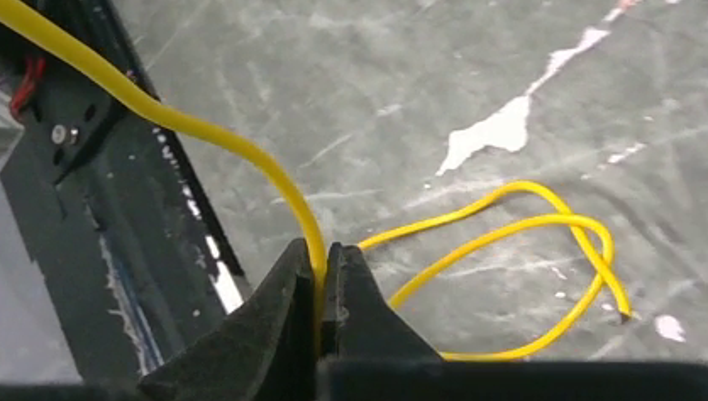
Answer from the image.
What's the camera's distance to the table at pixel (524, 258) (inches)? Roughly 9.5in.
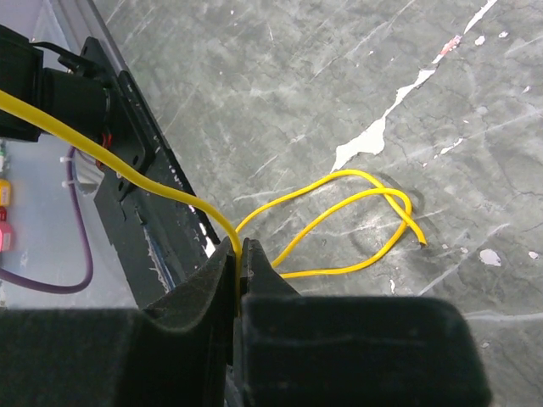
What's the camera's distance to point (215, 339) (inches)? Roughly 2.8in.
